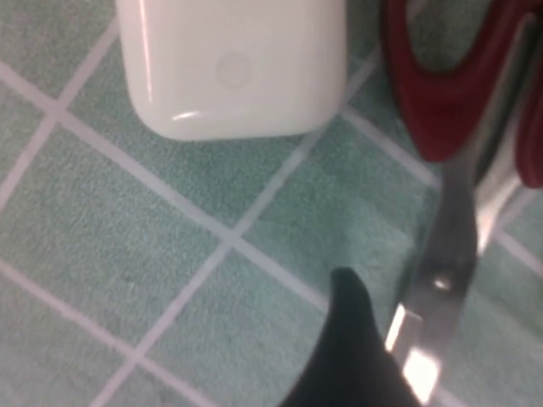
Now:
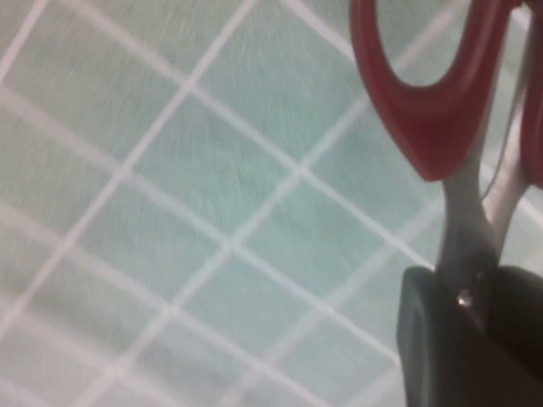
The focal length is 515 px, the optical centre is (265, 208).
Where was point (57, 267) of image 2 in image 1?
out of view
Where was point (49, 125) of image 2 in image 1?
out of view
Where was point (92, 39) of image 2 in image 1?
[24, 311]
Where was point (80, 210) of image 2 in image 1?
out of view
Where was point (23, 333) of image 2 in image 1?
out of view
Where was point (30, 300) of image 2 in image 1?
out of view
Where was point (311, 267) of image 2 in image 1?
out of view
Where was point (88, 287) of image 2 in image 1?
out of view
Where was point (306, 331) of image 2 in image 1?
out of view
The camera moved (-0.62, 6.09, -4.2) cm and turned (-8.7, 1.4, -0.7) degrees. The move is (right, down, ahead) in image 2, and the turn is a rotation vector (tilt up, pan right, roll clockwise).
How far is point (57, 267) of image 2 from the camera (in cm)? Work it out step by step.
In image 1: out of view, so can't triangulate
Depth ≈ 21.4 cm
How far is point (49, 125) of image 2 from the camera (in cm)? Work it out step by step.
In image 1: out of view, so can't triangulate
Depth ≈ 18.6 cm
